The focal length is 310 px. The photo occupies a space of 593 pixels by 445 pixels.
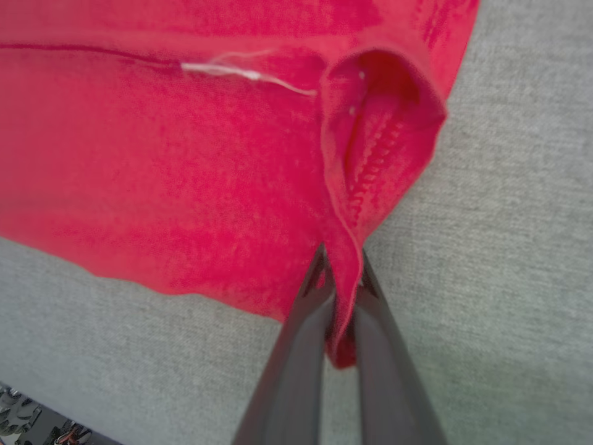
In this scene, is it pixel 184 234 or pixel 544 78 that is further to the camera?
pixel 184 234

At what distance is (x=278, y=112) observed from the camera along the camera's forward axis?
0.096 meters

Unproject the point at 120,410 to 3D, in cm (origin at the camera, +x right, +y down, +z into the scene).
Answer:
(-8.1, 8.7, 14.6)

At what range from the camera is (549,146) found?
0.074 meters

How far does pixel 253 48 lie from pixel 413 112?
0.052 m

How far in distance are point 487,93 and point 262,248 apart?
0.273ft

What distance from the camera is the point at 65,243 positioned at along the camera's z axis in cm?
13.4

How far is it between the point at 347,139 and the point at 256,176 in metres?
0.033

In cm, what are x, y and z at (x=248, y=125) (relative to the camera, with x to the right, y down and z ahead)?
(-1.6, -3.2, 10.1)

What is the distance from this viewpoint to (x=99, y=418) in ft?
0.501

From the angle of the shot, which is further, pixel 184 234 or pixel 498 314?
pixel 184 234

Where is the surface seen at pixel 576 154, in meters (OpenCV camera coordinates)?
(0.075, -0.018, 0.072)

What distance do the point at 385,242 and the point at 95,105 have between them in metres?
0.118

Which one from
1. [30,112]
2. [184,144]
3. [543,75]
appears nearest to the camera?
[543,75]

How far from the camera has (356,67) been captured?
0.269 feet

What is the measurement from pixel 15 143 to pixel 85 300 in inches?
2.87

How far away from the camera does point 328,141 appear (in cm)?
8.7

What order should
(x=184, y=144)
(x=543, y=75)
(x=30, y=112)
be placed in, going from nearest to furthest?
(x=543, y=75) → (x=184, y=144) → (x=30, y=112)

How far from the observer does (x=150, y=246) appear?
12.1cm

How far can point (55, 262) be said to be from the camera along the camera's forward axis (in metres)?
0.143

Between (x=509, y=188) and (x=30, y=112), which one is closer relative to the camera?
(x=509, y=188)

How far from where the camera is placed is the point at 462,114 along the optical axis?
0.080 meters

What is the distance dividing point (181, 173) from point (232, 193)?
21 mm
